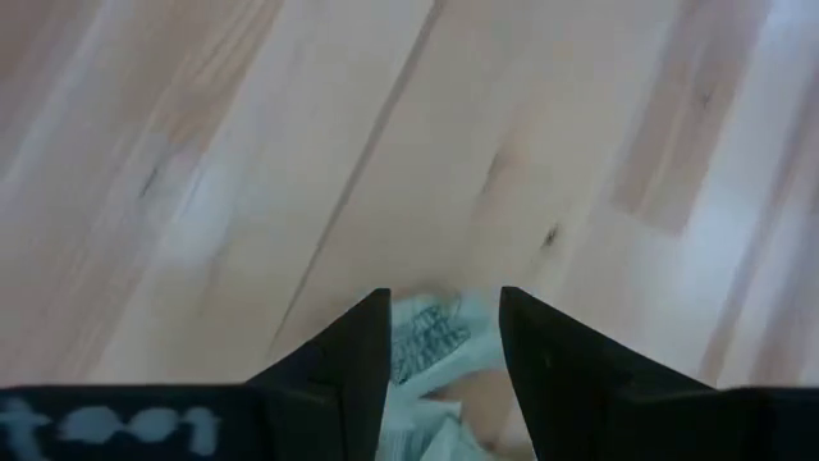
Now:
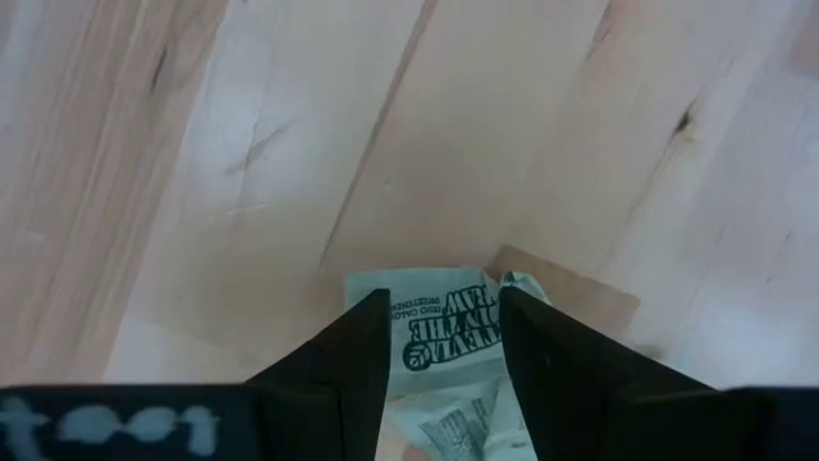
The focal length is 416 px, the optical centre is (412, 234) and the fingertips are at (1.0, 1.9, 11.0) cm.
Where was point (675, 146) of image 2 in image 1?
[544, 254]
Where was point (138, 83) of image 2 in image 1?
[130, 192]
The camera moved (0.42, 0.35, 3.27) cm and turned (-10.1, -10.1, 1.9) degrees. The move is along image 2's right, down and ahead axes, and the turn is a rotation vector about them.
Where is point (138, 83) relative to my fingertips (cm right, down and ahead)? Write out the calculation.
In image 1: (130, 192)
Lens distortion: small
With the camera's turn undone = (130, 192) rotated by (10.1, 10.1, -1.9) degrees = (218, 131)
Disparity in x = 218 - 138 = 80 px
Pixels from centre = 218 - 412 = -194 px
Depth = (focal length * move right - pixels from centre * move ahead) / disparity = (416 * 0.42 - (-194) * 3.27) / 80 = (174.72 - (-634.38)) / 80 = 809.1 / 80 = 10.1 cm
Right of the camera = (x - centre x) * depth / focal length = (138 - 412) * 10.1 / 416 = -6.7 cm
Down from the camera = (y - centre y) * depth / focal length = (83 - 234) * 10.1 / 416 = -3.7 cm
Offset = (right, down, depth) - fingertips = (-6.7, -3.7, 10.1) - (1.0, 1.9, 11.0) = (-7.7, -5.6, -0.9) cm
Would the fingertips close on that exact spot? no
